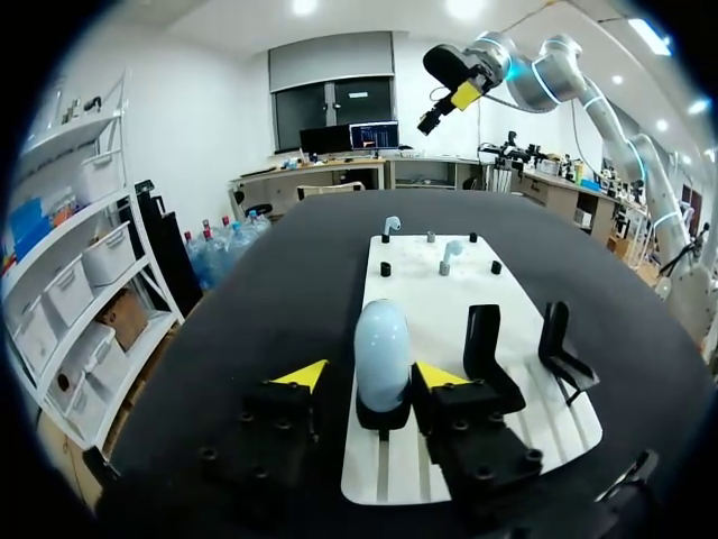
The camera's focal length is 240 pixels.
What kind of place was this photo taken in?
It looks like a robotics lab or workshop with shelves and desks.
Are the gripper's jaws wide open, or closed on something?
Closed on something
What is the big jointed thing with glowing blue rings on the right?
A robot arm
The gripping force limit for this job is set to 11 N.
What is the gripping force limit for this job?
The gripping force limit is 11 N.
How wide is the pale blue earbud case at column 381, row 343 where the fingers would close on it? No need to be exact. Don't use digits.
Twenty-four millimetres.
